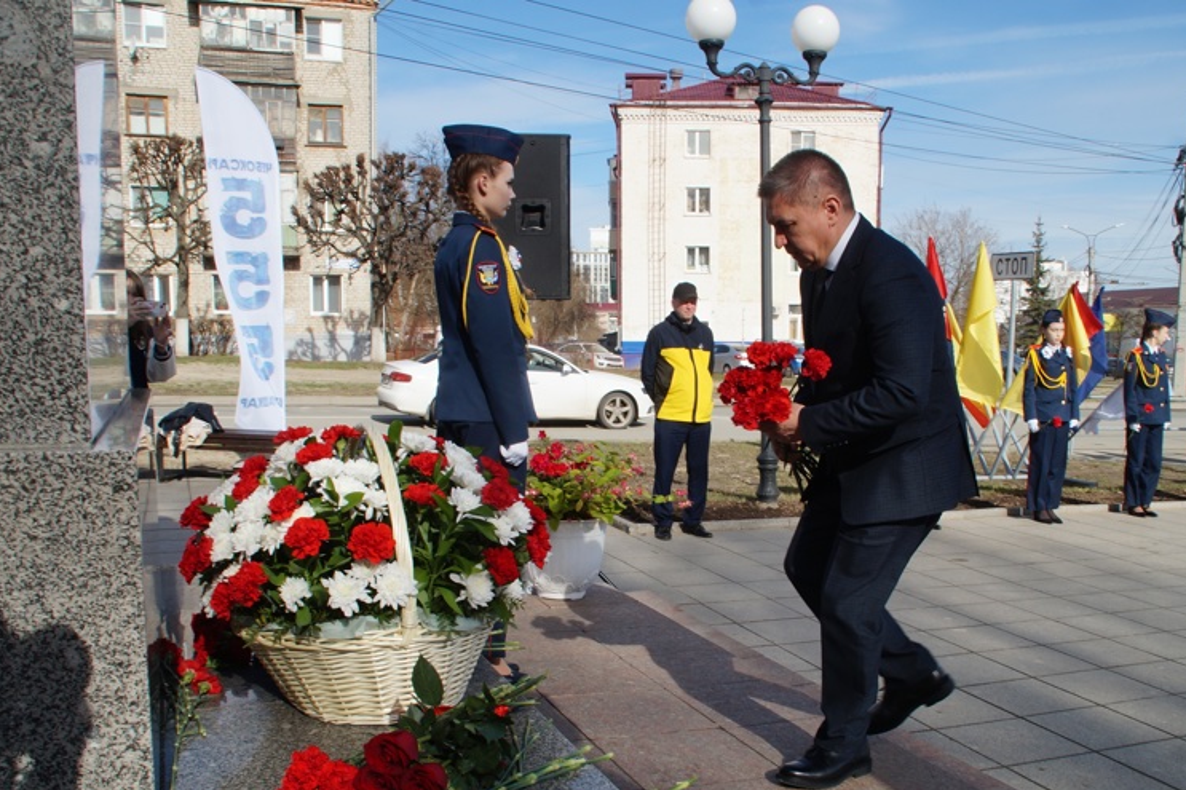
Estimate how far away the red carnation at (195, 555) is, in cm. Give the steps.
Edges: (203, 534), (186, 582)
Real size ≈ 16.3 cm
Size in pixels = √((203 − 186)² + (582 − 534)²) = 51 px
Focal length ≈ 1190 px
Depth = focal length × real size ÷ size in pixels = 1190 × 16.3 ÷ 51 = 380.3 cm
